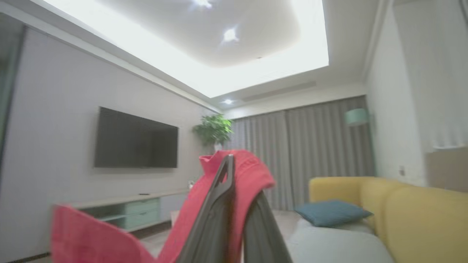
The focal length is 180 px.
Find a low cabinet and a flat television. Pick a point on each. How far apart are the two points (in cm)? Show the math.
Low cabinet: at (128, 209), depth ≈ 204.4 cm
Flat television: at (136, 138), depth ≈ 246.3 cm
Offset across the image ≈ 85.0 cm
Depth offset = 246.3 - 204.4 = 41.9 cm
Distance = sqrt(offset across the image^2 + depth offset^2) = sqrt(85.0^2 + 41.9^2) = 94.8 cm
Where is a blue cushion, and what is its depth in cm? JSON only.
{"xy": [331, 214], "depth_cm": 142.4}
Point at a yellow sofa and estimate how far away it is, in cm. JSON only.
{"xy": [421, 219], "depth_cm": 65.9}
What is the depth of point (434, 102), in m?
1.264
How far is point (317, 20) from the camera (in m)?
1.928
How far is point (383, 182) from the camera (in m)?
1.495
